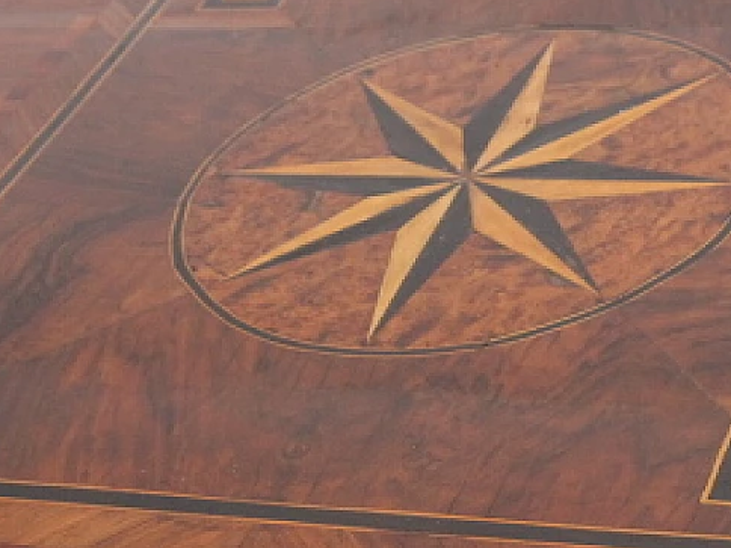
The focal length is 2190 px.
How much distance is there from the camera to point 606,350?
1.30 m

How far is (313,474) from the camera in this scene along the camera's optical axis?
4.10ft

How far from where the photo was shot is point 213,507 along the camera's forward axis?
1.24 metres

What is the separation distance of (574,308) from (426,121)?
10.9 inches

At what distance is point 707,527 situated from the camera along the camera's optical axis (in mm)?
1146

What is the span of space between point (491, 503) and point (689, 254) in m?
0.26

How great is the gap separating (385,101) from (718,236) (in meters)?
0.32

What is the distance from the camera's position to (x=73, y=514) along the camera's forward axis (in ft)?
4.14

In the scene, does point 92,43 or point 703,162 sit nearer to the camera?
point 703,162

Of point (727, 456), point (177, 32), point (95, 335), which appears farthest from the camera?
point (177, 32)

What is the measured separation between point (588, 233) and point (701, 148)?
0.38 ft

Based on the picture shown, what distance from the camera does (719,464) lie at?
1.19 metres

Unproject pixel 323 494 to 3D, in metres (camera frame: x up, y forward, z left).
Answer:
(-0.12, 1.23, 0.02)

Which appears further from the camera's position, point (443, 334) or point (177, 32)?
point (177, 32)

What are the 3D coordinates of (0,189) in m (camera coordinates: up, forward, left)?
(0.06, 1.62, 0.27)

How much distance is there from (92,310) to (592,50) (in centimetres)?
43

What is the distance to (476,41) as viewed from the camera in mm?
1659

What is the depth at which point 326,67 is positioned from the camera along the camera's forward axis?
5.50ft

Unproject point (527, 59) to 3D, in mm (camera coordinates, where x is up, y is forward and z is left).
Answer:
(159, 1622, -120)

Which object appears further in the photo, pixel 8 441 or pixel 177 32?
pixel 177 32

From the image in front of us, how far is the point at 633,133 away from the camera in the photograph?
1506 mm

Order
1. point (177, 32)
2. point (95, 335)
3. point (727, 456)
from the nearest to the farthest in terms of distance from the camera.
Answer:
point (727, 456) < point (95, 335) < point (177, 32)

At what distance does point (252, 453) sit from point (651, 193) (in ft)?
1.12
